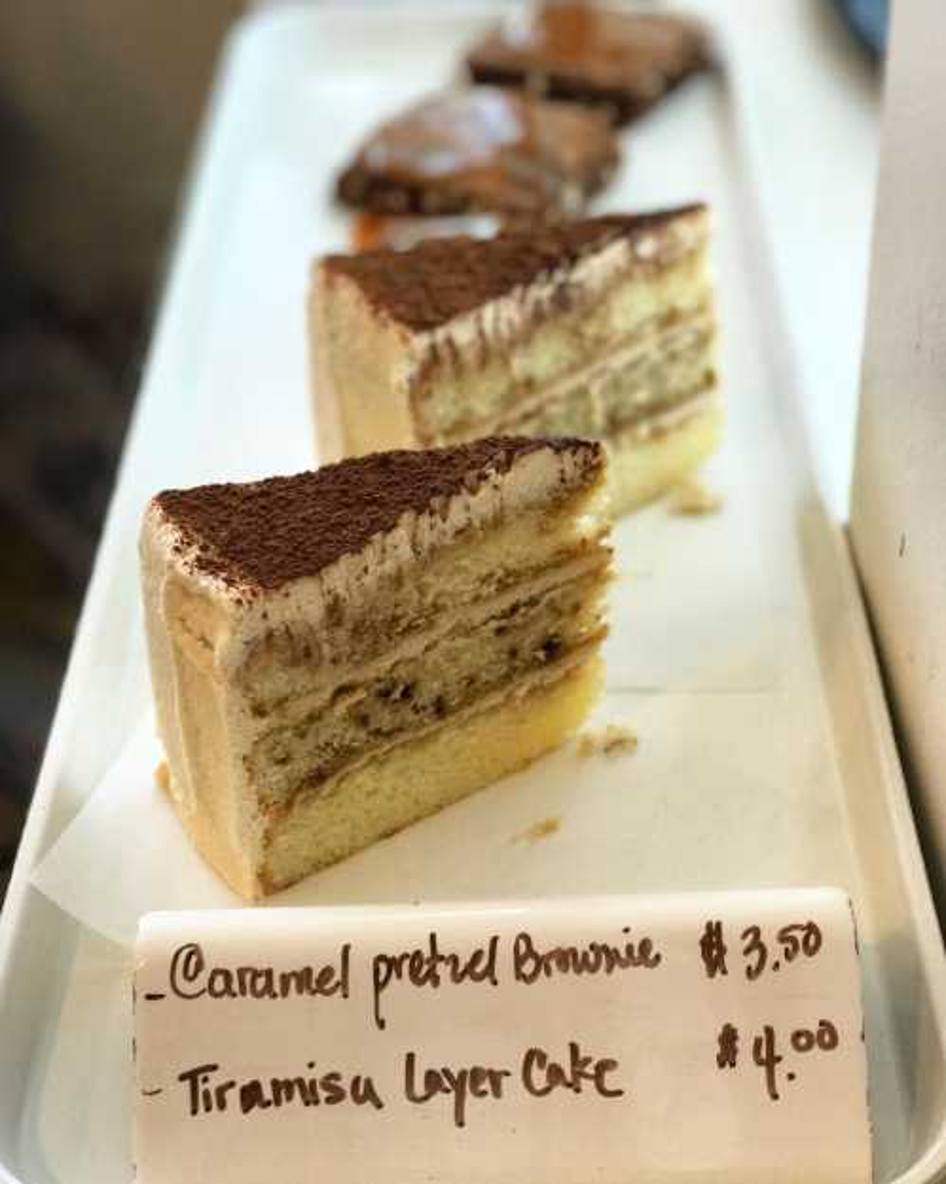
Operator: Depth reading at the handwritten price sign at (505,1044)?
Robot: 453 mm.
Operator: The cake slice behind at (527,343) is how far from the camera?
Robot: 618 mm.
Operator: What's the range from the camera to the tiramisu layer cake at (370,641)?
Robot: 517 mm.
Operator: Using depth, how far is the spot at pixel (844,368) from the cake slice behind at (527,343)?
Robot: 107 mm.
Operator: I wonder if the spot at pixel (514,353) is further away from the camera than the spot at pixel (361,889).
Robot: Yes.
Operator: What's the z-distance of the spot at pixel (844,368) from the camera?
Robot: 681 mm.
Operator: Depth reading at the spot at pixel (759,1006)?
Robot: 456 mm.
